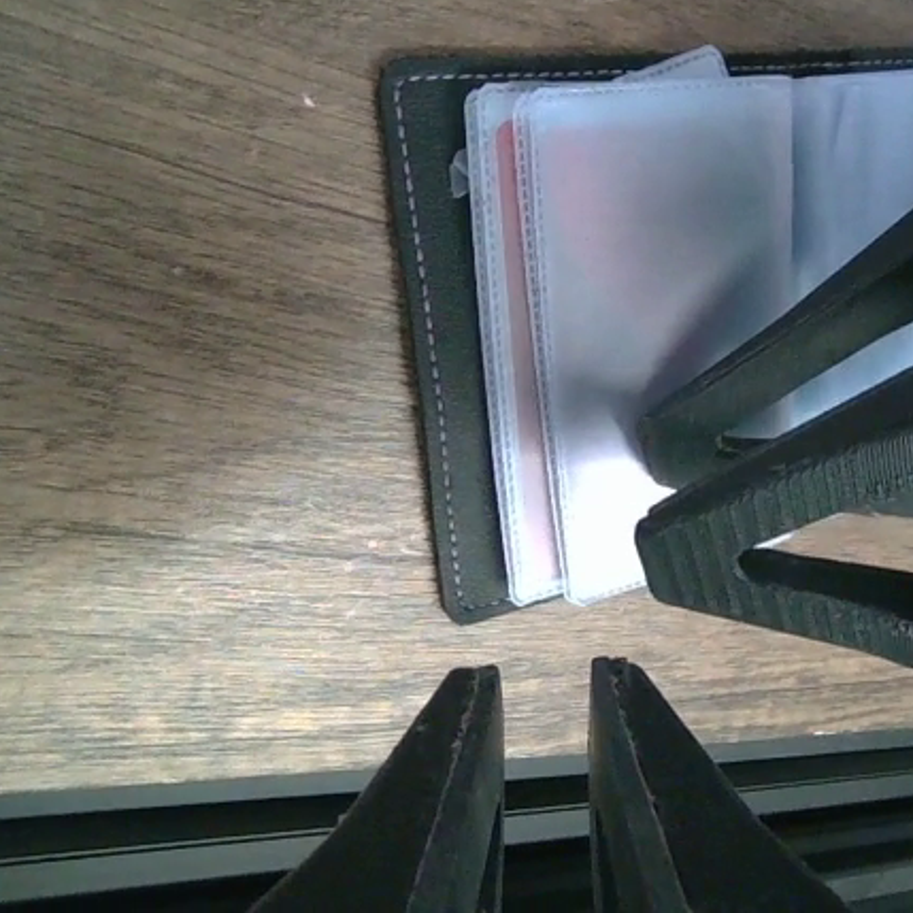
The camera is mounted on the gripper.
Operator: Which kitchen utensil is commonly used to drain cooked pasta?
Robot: A colander
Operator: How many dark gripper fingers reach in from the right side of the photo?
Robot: Two dark gripper fingers reach in from the right side.
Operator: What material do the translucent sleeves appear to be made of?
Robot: The translucent sleeves appear to be made of plastic.
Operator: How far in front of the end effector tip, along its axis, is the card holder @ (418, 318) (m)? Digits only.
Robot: 0.070
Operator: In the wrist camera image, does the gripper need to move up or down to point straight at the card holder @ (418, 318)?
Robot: up
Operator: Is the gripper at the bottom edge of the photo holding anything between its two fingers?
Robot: No, there is nothing between the two fingers at the bottom edge.
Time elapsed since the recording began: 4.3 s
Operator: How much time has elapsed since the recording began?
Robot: 4.3 s
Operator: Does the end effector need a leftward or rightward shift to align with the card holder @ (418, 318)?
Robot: left
